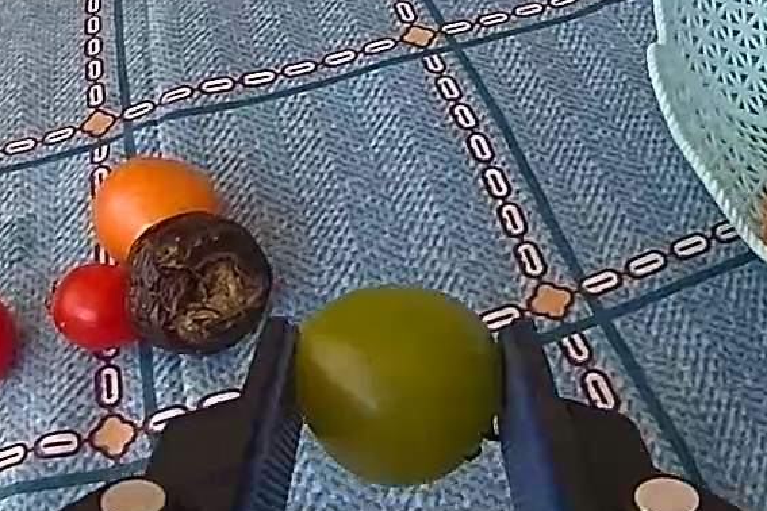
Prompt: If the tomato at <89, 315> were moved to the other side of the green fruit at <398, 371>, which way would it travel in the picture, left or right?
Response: right

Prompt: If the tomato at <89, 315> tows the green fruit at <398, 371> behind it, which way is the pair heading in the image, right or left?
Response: left

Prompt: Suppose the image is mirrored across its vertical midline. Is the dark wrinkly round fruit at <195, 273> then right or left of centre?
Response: right

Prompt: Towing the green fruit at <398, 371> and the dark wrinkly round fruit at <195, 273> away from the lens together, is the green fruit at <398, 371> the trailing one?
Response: yes

